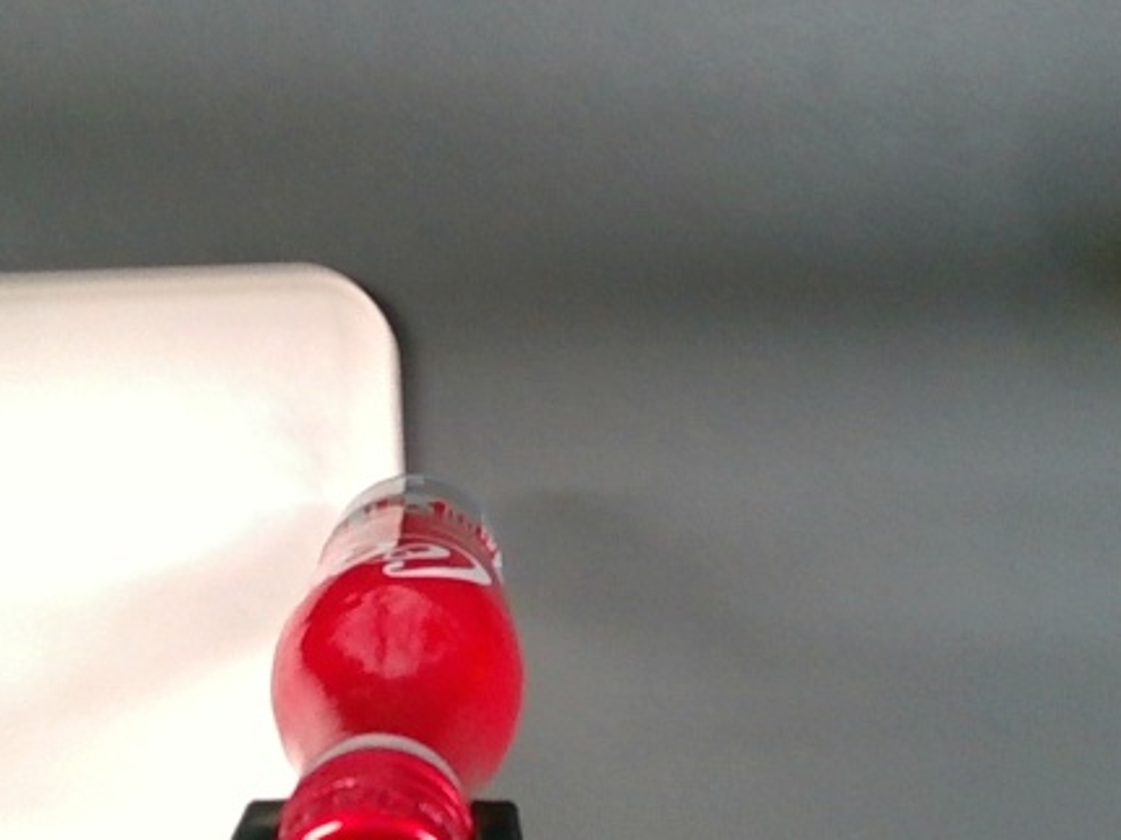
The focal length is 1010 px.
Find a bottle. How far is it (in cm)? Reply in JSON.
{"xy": [399, 656], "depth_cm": 16.9}
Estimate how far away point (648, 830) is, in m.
0.407
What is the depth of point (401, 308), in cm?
38.6
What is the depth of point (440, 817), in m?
0.128
